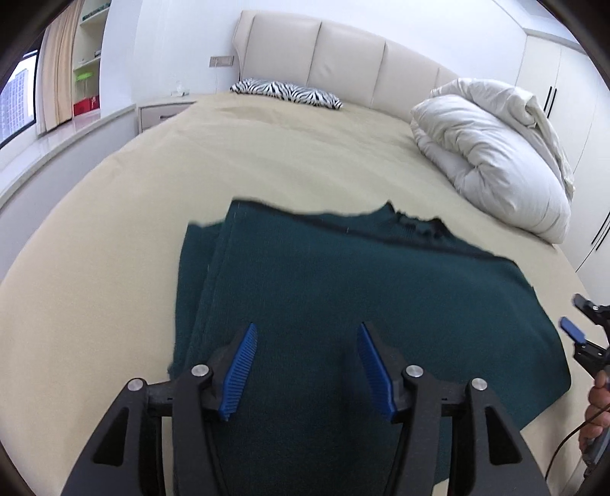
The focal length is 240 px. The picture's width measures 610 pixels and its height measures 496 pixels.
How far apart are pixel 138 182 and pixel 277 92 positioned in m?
1.12

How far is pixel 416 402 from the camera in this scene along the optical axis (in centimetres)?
5.7

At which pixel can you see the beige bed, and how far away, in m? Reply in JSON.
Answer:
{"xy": [267, 153], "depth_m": 0.367}

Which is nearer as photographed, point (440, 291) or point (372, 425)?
point (372, 425)

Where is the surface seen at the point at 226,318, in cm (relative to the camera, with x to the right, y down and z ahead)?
(-4.8, 3.5, 13.8)

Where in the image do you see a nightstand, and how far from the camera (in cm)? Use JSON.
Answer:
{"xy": [160, 111], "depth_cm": 112.9}

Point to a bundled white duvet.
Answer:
(496, 153)

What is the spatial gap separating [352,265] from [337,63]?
5.556 ft

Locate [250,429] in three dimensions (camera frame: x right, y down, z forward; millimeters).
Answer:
(-28, 85, 96)

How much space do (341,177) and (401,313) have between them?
0.26 m

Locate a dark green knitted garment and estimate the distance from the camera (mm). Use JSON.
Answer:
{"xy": [381, 298], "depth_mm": 169}

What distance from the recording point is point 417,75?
114.6 centimetres

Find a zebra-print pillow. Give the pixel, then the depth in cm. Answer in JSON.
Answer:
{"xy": [286, 92], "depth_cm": 102.2}

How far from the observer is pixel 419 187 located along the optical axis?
43.1 centimetres

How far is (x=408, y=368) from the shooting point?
7.4cm

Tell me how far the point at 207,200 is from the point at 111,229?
0.386 ft

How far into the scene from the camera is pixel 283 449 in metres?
0.09

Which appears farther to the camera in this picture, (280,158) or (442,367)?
(280,158)

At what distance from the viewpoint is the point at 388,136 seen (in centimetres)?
82.0

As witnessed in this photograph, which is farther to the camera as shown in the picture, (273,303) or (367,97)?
(367,97)

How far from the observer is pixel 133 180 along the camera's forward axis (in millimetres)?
249

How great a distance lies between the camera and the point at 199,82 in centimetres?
133.1

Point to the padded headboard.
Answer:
[324,46]
